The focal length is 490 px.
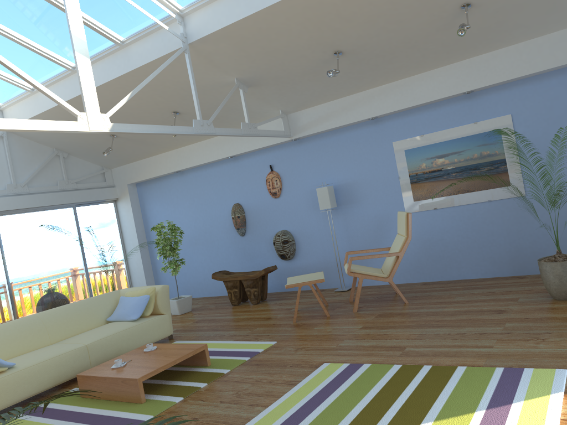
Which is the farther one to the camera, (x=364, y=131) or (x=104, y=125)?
(x=364, y=131)

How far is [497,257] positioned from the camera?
581 cm

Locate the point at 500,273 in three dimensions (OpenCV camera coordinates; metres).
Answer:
(2.57, 0.72, 5.82)

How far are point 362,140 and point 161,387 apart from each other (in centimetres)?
403

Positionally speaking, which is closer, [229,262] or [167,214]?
[229,262]

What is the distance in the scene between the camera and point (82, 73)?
4.21m

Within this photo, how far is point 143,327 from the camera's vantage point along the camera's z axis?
537 cm

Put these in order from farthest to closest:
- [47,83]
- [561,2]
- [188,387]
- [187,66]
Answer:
1. [47,83]
2. [187,66]
3. [561,2]
4. [188,387]

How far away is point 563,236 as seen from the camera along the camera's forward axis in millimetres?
5409

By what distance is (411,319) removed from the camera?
4734mm

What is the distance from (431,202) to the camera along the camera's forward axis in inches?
242

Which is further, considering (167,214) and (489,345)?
(167,214)

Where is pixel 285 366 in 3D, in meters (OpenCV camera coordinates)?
(0.02, 1.27, 4.07)

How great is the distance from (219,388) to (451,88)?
415cm

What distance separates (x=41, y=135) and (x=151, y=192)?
2006mm

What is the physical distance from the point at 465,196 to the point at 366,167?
4.34 feet

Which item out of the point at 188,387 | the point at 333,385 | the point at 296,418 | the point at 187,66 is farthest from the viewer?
the point at 187,66

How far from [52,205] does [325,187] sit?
4.56 m

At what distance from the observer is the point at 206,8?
5207mm

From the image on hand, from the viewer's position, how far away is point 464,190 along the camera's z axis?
5916mm

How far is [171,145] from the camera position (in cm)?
803

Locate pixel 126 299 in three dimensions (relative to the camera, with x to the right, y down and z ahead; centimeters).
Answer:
(-184, 102, 574)

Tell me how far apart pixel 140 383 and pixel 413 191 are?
4.03m
